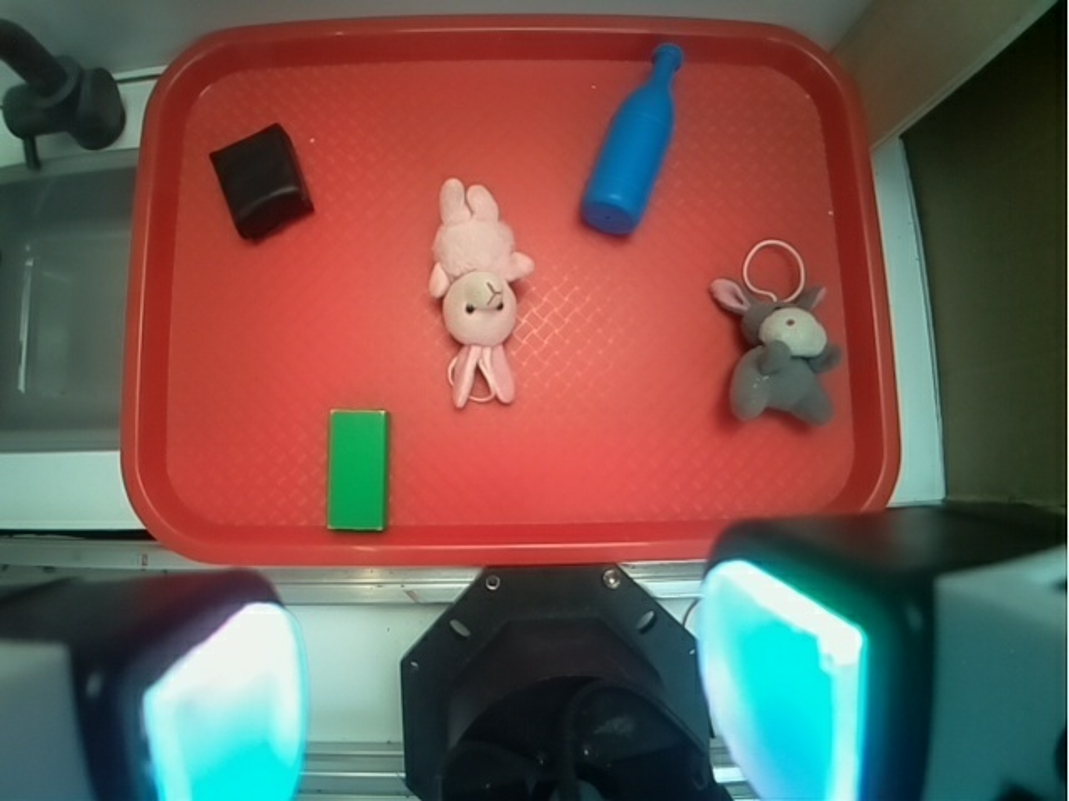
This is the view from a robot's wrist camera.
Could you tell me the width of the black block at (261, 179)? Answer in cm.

4.4 cm

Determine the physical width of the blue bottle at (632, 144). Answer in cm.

3.3 cm

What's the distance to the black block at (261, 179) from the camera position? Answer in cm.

29.2 cm

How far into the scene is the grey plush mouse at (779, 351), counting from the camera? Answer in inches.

10.6 in

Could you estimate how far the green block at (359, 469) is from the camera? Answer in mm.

282 mm

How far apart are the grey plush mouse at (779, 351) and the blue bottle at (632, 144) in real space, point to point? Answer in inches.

5.2 in

